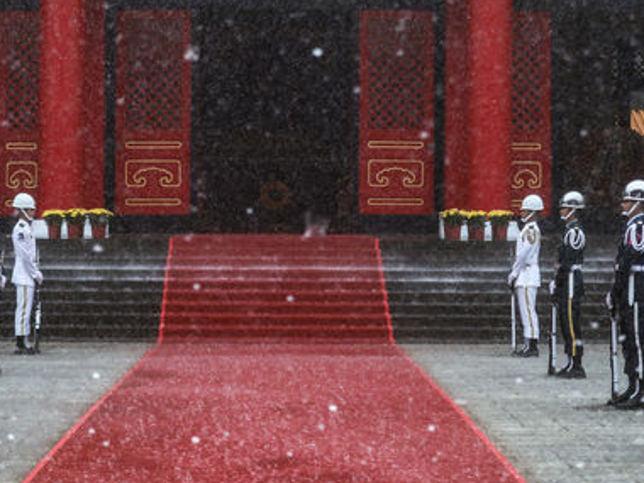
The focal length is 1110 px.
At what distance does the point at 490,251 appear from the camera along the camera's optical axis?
643 inches

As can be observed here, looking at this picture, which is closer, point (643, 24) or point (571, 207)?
point (571, 207)

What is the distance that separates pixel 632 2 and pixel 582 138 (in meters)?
2.54

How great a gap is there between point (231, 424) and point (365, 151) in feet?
40.2

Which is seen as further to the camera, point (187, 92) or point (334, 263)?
point (187, 92)

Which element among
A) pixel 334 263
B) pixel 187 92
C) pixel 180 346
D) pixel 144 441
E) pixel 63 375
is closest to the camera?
pixel 144 441

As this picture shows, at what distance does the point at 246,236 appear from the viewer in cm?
1901

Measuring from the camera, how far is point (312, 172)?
21.4 m

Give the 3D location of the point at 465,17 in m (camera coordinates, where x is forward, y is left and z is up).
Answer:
(19.02, -2.45, 3.83)

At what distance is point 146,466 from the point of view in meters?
6.44

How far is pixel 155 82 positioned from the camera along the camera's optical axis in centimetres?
1955

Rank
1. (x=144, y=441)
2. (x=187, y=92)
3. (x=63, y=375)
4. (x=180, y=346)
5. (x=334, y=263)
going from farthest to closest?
1. (x=187, y=92)
2. (x=334, y=263)
3. (x=180, y=346)
4. (x=63, y=375)
5. (x=144, y=441)

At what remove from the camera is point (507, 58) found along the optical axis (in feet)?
55.4

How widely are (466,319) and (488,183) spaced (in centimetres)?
330

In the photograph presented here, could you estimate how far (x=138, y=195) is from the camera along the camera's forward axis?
19568 millimetres

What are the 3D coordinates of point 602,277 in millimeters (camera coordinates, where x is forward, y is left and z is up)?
(15558, -3884, -491)

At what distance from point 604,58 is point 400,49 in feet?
12.2

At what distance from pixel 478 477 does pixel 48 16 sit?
12.6 metres

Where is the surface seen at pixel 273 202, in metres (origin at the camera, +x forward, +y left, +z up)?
(21.42, 0.93, 0.75)

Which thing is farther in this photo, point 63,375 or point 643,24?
point 643,24

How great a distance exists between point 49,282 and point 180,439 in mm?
8247

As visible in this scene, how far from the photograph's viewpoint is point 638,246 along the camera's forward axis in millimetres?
8732

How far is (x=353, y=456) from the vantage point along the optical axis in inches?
267
